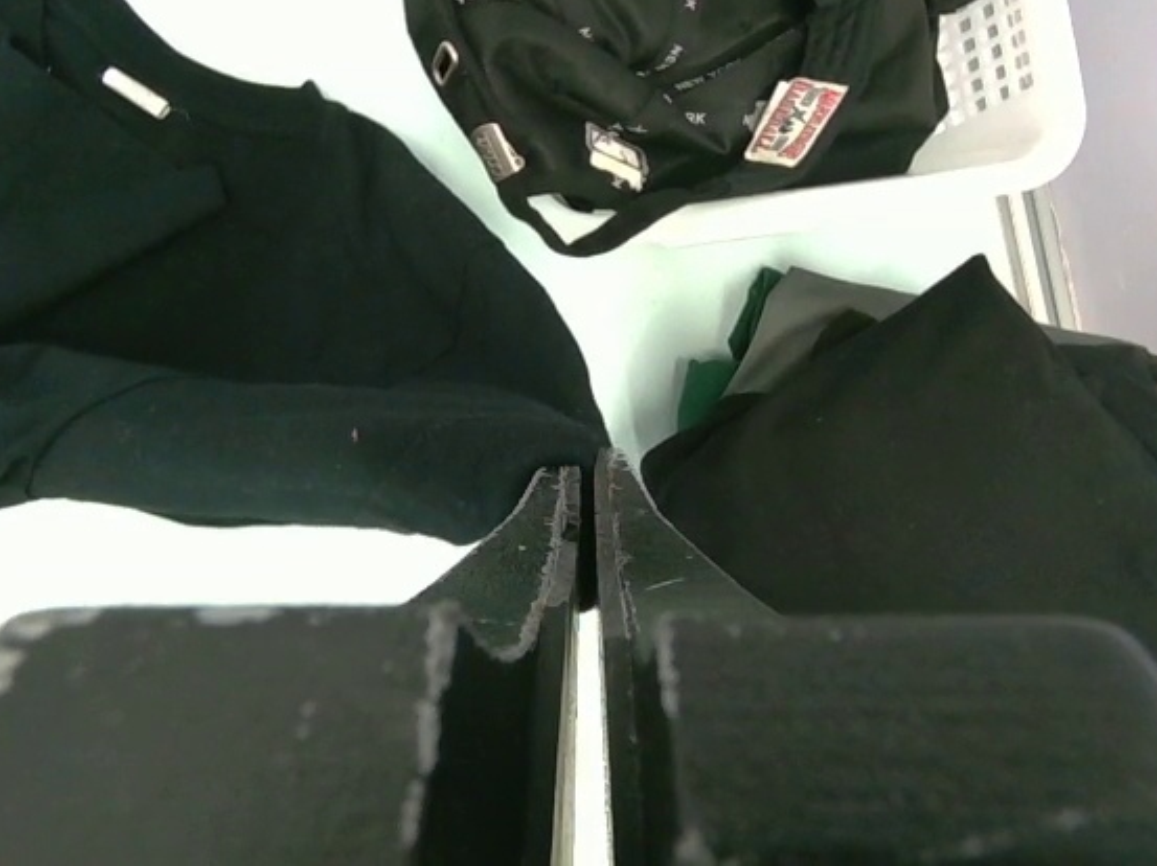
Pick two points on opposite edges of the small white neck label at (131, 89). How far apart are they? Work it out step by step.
Actual size ~ 3.7 cm
Endpoints: (106, 73), (168, 113)
Size in the image = sqrt((168 - 106)**2 + (113 - 73)**2) = 74 px
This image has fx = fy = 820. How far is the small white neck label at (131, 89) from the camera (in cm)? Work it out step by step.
Depth = focal length * actual size / size in the image = 820 * 3.7 / 74 = 41.0 cm
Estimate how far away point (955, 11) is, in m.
0.392
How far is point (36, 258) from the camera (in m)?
0.393
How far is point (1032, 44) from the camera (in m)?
0.371
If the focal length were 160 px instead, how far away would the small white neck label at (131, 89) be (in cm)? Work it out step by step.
Depth = focal length * actual size / size in the image = 160 * 3.7 / 74 = 8.0 cm
